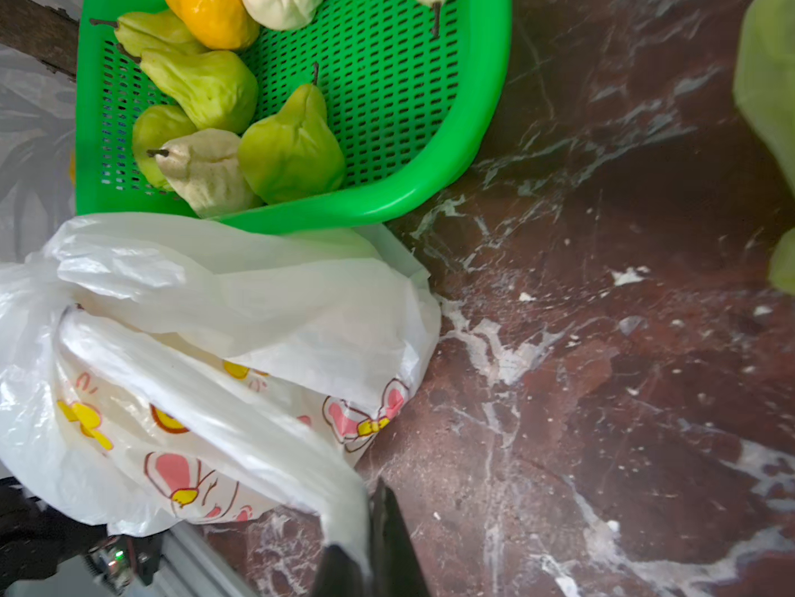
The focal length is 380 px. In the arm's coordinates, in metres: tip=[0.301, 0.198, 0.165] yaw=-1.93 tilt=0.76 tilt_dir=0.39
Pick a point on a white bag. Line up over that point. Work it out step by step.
White bag: pixel (112, 420)
Going straight down, the gripper lands at: (367, 501)
Gap right in the image ~ -0.111 m
Gap up in the image ~ 0.005 m
Image right, in the arm's axes = (cos(yaw), sin(yaw)) = (cos(-1.93), sin(-1.93)) = (-0.352, -0.936)
Image up, in the arm's axes = (-sin(yaw), cos(yaw)) = (0.936, -0.352)
Move = gap right * image right + gap up * image up = -0.111 * (-0.352, -0.936) + 0.005 * (0.936, -0.352) = (0.044, 0.102) m
Target = tip + move = (0.301, 0.198) + (0.044, 0.102) = (0.345, 0.300) m
Distance to move = sqrt(0.044**2 + 0.102**2) = 0.111 m
Lined up before moving (within 0.02 m)? 0.111 >= 0.02, so no
